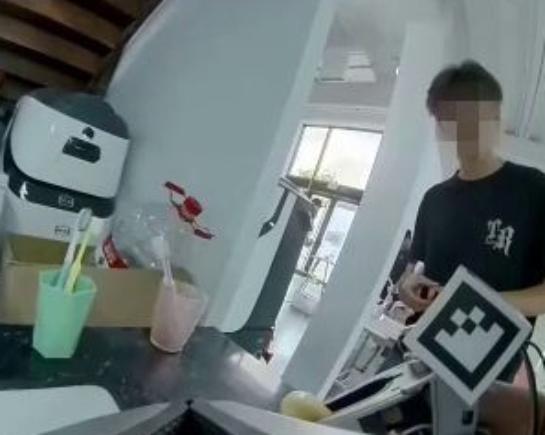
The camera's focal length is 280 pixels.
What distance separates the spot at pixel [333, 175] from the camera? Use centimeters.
I'd estimate 629.5cm.
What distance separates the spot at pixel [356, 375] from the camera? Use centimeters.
I'd estimate 238.6cm.
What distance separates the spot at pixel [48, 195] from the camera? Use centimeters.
I'd estimate 88.5cm.
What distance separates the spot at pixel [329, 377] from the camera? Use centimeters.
I'd estimate 140.3cm.
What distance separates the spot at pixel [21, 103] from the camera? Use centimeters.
I'd estimate 86.9cm.
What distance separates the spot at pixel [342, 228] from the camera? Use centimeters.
I'd estimate 576.4cm.
